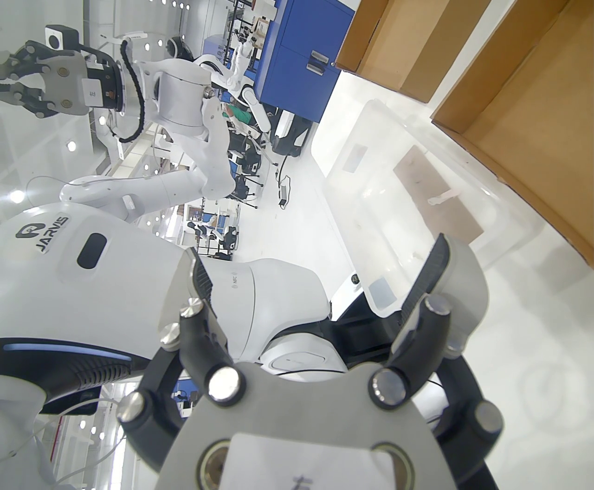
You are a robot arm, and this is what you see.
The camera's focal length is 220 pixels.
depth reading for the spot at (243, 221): 4.3 m.
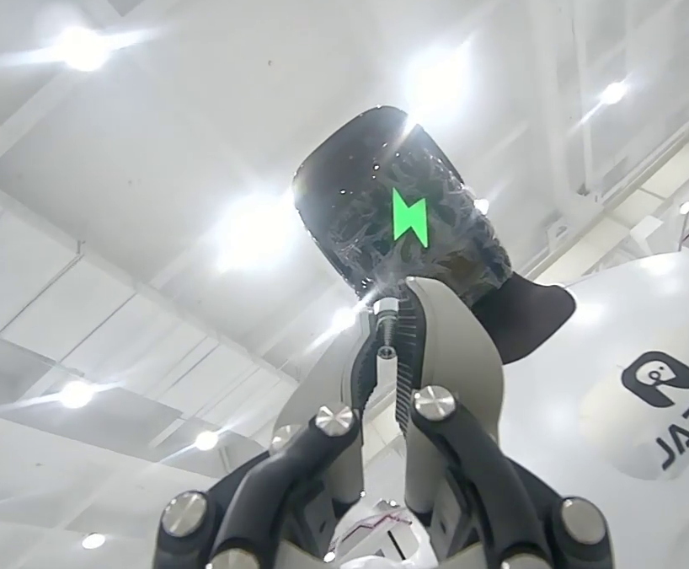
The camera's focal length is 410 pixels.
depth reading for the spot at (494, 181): 4.7 m.
